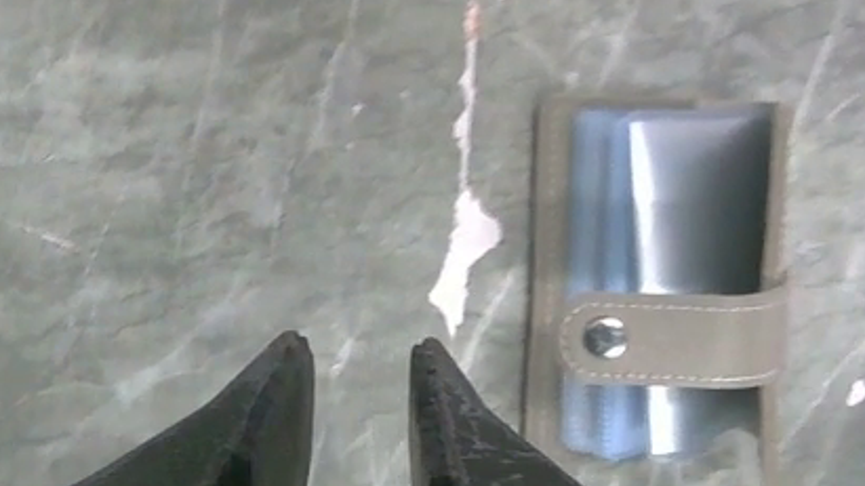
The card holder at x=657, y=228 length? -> approx. 102 mm
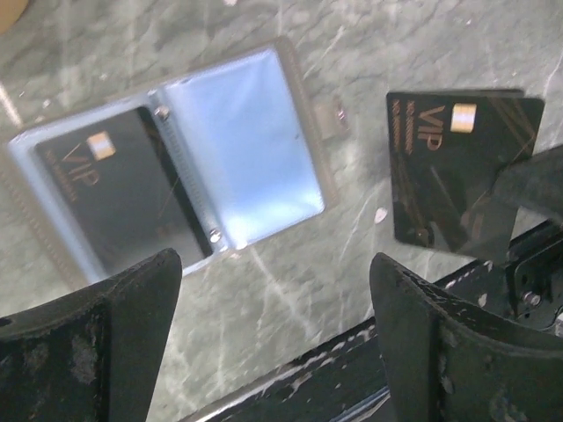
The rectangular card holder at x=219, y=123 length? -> approx. 181 mm
